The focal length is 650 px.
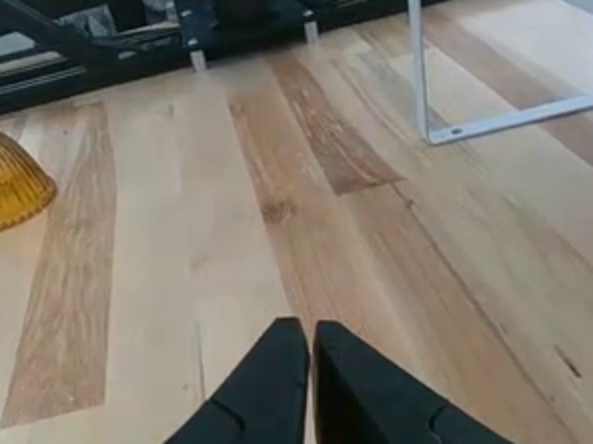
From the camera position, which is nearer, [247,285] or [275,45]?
[247,285]

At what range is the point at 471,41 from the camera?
1.746 ft

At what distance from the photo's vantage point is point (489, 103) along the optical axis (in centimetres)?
43.6

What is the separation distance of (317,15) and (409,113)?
211 millimetres

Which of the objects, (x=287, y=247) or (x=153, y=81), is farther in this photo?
(x=153, y=81)

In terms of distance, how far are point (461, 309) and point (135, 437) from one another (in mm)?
144

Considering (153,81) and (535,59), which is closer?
(535,59)

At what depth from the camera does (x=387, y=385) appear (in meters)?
0.080

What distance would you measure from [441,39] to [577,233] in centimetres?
28.3

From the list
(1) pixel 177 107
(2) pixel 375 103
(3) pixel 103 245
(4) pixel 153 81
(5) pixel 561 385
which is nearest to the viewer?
(5) pixel 561 385

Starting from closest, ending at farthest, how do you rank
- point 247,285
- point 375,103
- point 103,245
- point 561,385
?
point 561,385, point 247,285, point 103,245, point 375,103

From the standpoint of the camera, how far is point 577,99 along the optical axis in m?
0.419

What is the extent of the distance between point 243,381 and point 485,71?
17.46 inches

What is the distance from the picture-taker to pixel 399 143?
413mm

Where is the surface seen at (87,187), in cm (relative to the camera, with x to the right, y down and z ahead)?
(-14.3, -2.4, 43.7)

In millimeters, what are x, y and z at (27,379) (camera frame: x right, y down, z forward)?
(-123, 71, 287)

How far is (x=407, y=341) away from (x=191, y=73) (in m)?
0.394

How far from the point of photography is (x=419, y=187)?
0.367 metres

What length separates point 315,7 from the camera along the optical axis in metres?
0.629

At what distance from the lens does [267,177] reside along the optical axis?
40.5cm

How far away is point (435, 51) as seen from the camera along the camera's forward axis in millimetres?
530

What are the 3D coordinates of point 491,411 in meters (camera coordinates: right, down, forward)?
(0.069, 0.067, 0.236)

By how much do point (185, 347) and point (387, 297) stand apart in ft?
0.306
